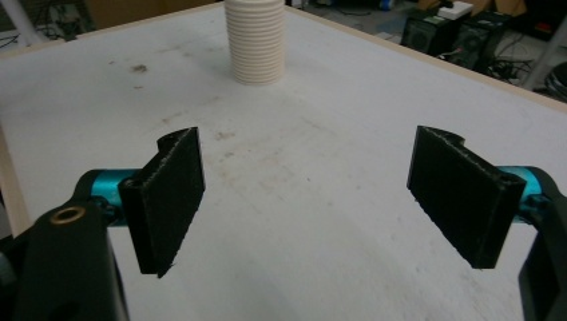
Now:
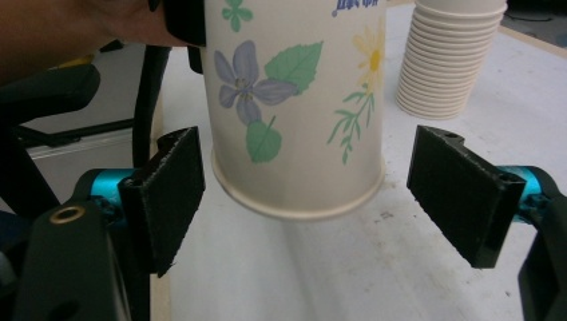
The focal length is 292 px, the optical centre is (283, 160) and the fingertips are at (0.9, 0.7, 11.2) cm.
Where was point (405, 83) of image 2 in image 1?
[234, 60]
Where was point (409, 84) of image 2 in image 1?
[237, 60]
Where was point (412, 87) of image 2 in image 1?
[239, 62]
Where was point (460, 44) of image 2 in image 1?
[263, 23]
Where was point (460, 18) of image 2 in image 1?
[259, 4]
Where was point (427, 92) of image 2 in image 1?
[250, 64]
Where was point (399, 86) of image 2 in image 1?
[231, 64]
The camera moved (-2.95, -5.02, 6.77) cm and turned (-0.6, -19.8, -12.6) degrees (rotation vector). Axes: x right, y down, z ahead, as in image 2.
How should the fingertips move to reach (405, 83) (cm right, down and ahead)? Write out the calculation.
Match in image 1: (234, 60)
Lens distortion: small
Corrected for the turn = (234, 60) rotated by (0.6, 19.8, 12.6) degrees = (359, 58)
Disparity in x = 359 - 405 = -46 px
Pixels from centre = 359 - 283 = 76 px
Depth = (focal length * move right - pixels from centre * move ahead) / disparity = (292 * (-2.95) - 76 * 6.77) / (-46) = (-861.4 - 514.52) / (-46) = -1375.92 / (-46) = 29.9 cm
Right of the camera ≈ 12.7 cm
Down from the camera ≈ -7.9 cm
Offset = (right, down, depth) - fingertips = (12.7, -7.9, 29.9) - (0.9, 0.7, 11.2) = (11.8, -8.6, 18.7) cm
Would the fingertips close on that exact spot? no
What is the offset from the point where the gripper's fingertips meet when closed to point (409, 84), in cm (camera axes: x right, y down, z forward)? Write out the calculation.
Match in image 1: (237, 60)
Lens distortion: small
Corrected for the turn = (237, 60) rotated by (0.6, 19.8, 12.6) degrees = (362, 58)
Disparity in x = 362 - 409 = -47 px
Pixels from centre = 362 - 283 = 79 px
Depth = (focal length * move right - pixels from centre * move ahead) / disparity = (292 * (-2.95) - 79 * 6.77) / (-47) = (-861.4 - 534.83) / (-47) = -1396.23 / (-47) = 29.7 cm
Right of the camera ≈ 13.0 cm
Down from the camera ≈ -7.7 cm
Offset = (right, down, depth) - fingertips = (13.0, -7.7, 29.7) - (0.9, 0.7, 11.2) = (12.1, -8.4, 18.5) cm
Would the fingertips close on that exact spot? no
